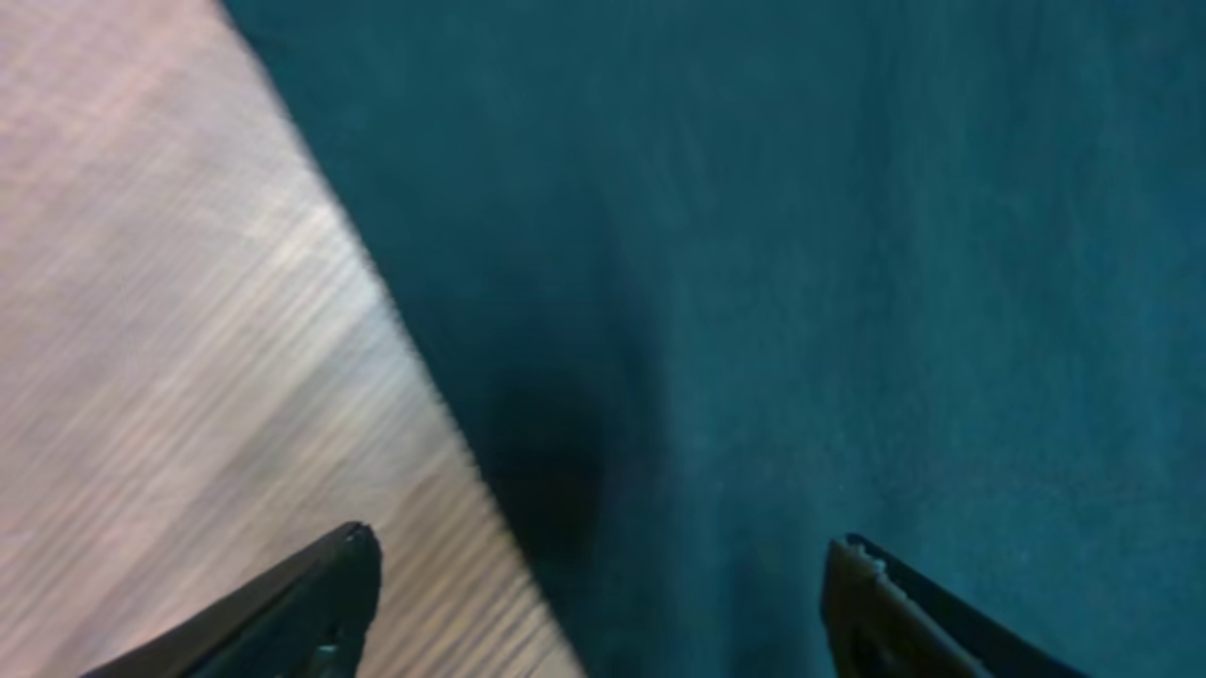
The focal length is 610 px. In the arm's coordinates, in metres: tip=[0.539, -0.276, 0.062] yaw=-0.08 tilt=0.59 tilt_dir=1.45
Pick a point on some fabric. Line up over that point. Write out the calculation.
Fabric: pixel (784, 238)
Going straight down, the gripper lands at: (594, 505)
Error right in the picture ≈ 0.050 m
Error up in the picture ≈ 0.070 m
Picture right, in the arm's axes = (cos(yaw), sin(yaw)) = (cos(-0.08), sin(-0.08)) = (0.997, -0.080)
Picture up, in the arm's axes = (-sin(yaw), cos(yaw)) = (0.080, 0.997)
Move = error right × picture right + error up × picture up = 0.050 × (0.997, -0.080) + 0.070 × (0.080, 0.997) = (0.055, 0.066) m
Goal = tip + move = (0.539, -0.276) + (0.055, 0.066) = (0.594, -0.210) m
Distance to move = √(0.055² + 0.066²) = 0.086 m
Lined up before the move (within 0.02 m)? 0.086 ≥ 0.02, so no
